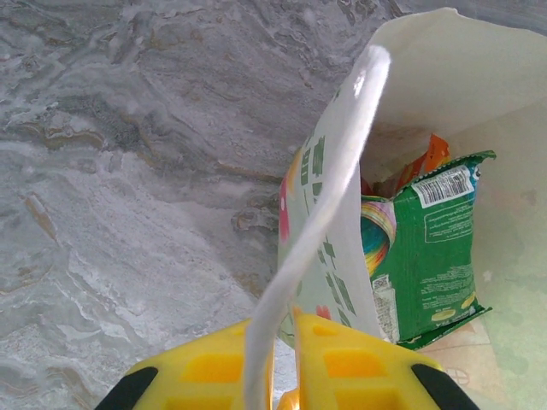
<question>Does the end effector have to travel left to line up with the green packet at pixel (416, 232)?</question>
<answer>No.</answer>
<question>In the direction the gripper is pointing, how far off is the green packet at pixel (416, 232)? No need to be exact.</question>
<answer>10 centimeters.</answer>
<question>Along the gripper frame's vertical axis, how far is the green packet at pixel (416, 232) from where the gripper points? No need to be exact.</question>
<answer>3 centimeters down.</answer>
